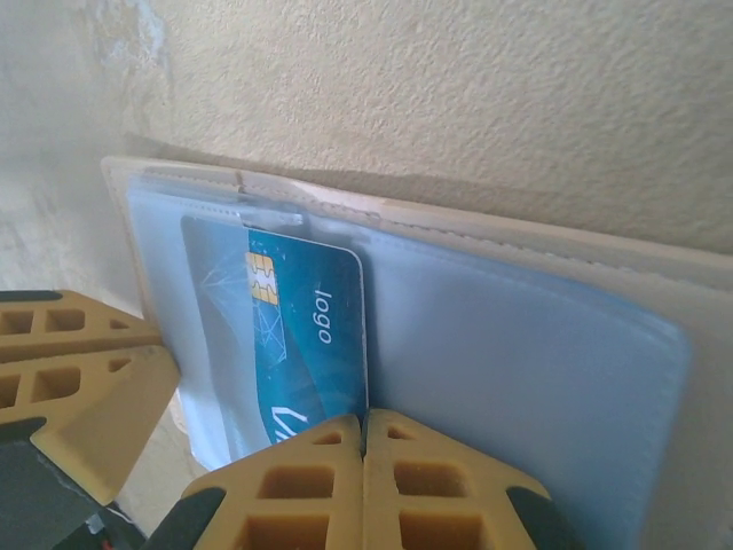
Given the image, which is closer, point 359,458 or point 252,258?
point 359,458

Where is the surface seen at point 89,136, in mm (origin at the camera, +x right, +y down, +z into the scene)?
(-95, -47, 156)

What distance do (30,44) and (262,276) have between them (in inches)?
5.74

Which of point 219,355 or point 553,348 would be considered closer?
point 553,348

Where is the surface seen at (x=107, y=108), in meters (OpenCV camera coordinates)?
(-0.080, -0.051, 0.140)

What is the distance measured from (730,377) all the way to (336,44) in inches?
2.98

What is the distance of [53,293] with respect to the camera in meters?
0.144

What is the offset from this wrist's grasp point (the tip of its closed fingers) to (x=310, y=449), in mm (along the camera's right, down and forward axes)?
(-9, -4, -19)

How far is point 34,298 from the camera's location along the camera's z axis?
0.139m

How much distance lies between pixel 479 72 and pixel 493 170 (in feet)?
0.045

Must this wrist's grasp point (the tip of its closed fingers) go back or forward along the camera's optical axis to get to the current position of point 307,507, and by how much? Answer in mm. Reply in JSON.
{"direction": "back", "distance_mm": 34}

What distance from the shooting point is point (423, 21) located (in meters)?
0.066

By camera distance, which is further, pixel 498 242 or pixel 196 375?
pixel 196 375

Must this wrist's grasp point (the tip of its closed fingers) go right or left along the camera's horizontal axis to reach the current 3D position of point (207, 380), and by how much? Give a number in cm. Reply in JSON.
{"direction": "left", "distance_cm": 4.6}

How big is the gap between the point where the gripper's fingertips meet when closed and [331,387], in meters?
0.012

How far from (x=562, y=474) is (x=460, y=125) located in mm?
56

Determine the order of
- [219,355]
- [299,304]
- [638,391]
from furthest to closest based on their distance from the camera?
[219,355], [299,304], [638,391]

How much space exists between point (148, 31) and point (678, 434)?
13.7 centimetres

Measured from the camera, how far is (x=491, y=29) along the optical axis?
0.060 meters

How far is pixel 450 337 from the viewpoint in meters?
0.075

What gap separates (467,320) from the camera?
0.072m

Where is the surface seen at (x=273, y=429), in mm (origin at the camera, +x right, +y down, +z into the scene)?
(-22, 39, 111)

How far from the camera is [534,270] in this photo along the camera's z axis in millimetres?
65

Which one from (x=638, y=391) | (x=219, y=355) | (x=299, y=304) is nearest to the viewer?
(x=638, y=391)

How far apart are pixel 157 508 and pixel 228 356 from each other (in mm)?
227

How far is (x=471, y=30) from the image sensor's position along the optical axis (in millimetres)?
62

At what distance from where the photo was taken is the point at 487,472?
67 mm
